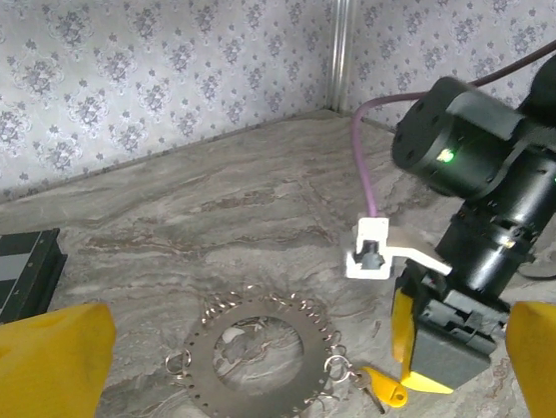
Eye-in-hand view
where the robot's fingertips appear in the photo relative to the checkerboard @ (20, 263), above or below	below
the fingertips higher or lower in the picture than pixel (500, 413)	higher
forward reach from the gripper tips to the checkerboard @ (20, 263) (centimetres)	25
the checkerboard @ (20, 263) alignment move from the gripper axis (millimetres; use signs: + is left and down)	(+300, +182)
